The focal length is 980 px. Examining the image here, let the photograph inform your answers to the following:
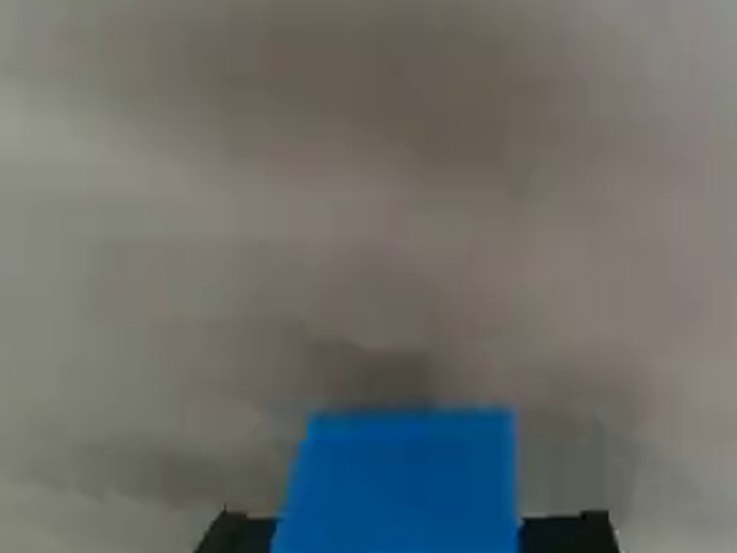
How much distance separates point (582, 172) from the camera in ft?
0.52

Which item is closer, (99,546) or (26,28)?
(26,28)

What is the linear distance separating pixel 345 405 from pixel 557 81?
0.07m

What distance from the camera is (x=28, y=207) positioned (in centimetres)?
17.0

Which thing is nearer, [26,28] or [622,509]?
[26,28]

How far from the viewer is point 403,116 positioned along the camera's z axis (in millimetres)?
157

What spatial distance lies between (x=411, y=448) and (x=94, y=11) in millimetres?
83

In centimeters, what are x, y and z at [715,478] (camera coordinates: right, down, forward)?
(6.7, 3.9, 18.2)

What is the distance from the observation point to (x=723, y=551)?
0.623ft

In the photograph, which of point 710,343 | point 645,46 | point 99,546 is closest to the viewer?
point 645,46

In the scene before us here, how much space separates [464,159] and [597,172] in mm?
22

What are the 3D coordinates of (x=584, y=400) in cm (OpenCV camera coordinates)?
(4.0, 2.3, 17.7)

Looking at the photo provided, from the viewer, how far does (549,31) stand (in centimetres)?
14.9

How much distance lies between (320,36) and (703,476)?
0.356ft

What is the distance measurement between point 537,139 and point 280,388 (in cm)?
6.6

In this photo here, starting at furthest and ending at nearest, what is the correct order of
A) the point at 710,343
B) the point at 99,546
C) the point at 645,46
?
the point at 99,546, the point at 710,343, the point at 645,46

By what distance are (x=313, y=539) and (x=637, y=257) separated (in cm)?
7.5

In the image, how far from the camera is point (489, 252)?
0.17 meters

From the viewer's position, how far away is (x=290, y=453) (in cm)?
18.8

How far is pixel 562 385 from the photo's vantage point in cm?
17.6

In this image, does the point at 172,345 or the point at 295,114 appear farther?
the point at 172,345

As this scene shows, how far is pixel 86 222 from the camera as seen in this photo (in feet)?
0.56

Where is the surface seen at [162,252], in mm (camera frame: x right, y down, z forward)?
(-35, -4, 172)
